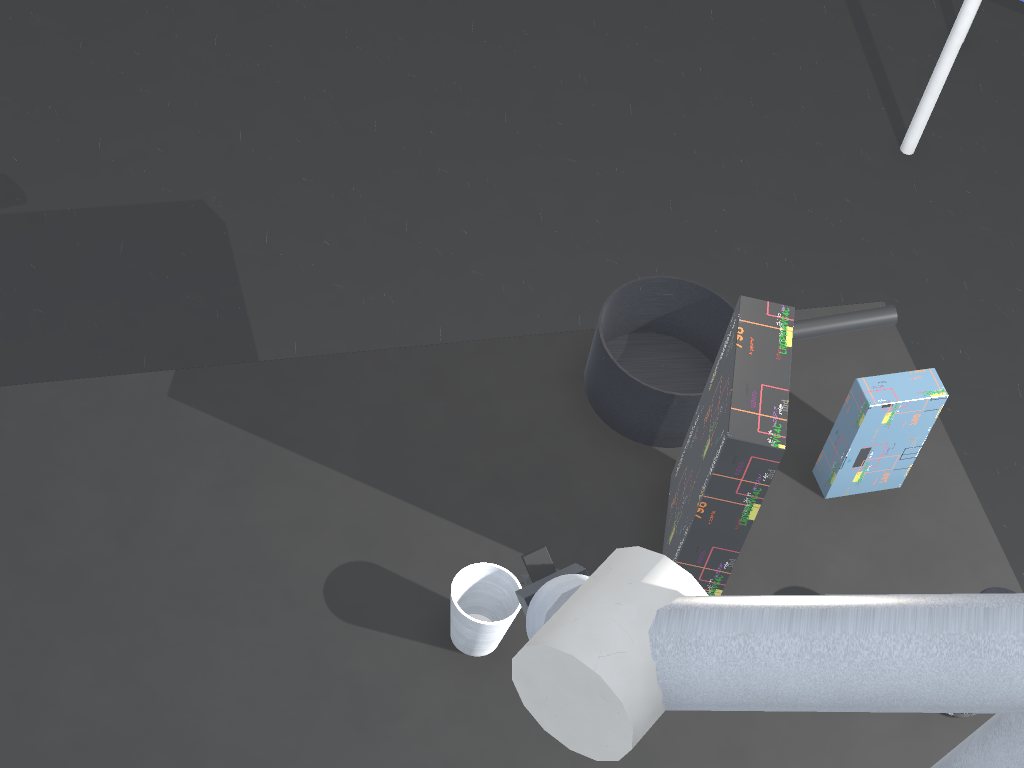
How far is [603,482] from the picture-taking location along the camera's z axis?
88.79 inches

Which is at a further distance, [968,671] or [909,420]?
[909,420]

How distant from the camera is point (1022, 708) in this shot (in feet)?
4.346

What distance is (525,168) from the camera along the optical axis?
389.8 cm

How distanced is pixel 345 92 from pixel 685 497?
199.5cm

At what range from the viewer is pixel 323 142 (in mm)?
3851

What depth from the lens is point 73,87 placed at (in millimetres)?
3831

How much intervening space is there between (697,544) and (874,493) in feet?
1.082

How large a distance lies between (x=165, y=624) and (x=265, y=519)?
16.2 cm

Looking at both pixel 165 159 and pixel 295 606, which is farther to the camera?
pixel 165 159

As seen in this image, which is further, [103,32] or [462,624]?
[103,32]

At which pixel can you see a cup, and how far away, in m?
(482, 607), 2.110 m

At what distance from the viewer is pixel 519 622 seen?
2124 mm

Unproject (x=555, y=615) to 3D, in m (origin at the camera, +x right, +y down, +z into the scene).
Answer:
(0.029, 0.155, 1.406)

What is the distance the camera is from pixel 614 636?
4.510ft

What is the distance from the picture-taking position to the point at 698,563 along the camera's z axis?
2.086m

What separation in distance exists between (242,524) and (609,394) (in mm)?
423

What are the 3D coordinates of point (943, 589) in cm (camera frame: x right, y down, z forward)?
(45.9, 21.9, 224.3)
